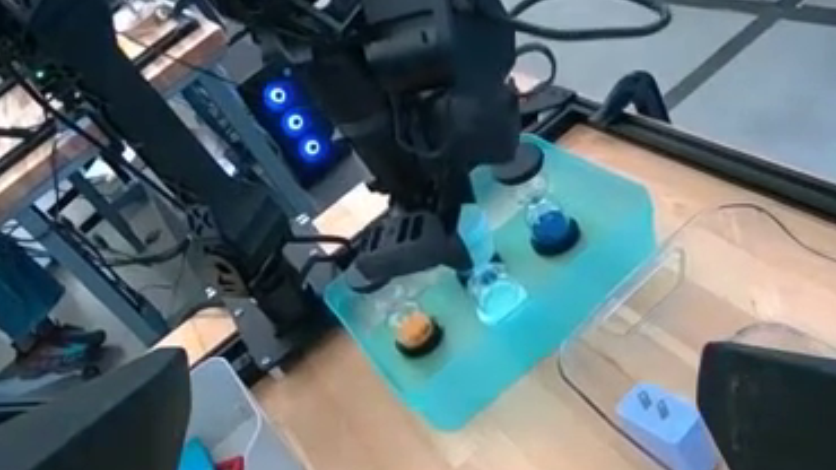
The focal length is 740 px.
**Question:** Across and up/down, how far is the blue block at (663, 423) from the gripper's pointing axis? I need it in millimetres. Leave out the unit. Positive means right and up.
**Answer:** 154, -193

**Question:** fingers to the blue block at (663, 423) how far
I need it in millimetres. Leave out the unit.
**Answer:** 371

